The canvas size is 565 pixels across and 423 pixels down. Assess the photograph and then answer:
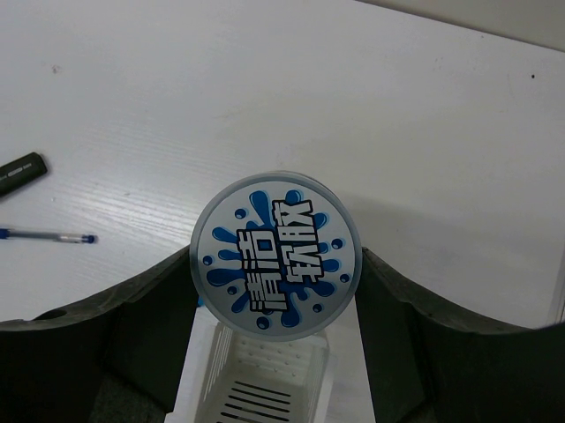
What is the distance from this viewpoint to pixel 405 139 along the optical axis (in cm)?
33.2

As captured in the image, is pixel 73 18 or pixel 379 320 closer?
pixel 379 320

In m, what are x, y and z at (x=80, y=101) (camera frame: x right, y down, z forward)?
(-0.210, -0.108, 0.343)

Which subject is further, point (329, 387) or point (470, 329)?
point (329, 387)

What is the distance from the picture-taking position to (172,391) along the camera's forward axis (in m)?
0.11

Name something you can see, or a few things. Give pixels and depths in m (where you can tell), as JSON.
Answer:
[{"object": "white mesh bin", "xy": [256, 389]}, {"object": "blue-white tape roll", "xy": [265, 229], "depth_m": 0.125}]

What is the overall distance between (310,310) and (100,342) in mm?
75

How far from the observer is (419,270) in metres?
0.32

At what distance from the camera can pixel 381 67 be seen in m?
0.34

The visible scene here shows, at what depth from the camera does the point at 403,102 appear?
33.4 cm

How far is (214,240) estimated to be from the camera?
127mm

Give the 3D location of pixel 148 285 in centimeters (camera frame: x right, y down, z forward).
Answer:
(-4.0, 2.2, 9.7)

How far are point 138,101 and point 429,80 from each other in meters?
0.29

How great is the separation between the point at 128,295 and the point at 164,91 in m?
0.30

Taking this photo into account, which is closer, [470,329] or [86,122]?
[470,329]

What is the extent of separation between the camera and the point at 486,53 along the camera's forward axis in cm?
33.4

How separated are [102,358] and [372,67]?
1.107 feet

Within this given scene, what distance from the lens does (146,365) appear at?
0.301 feet
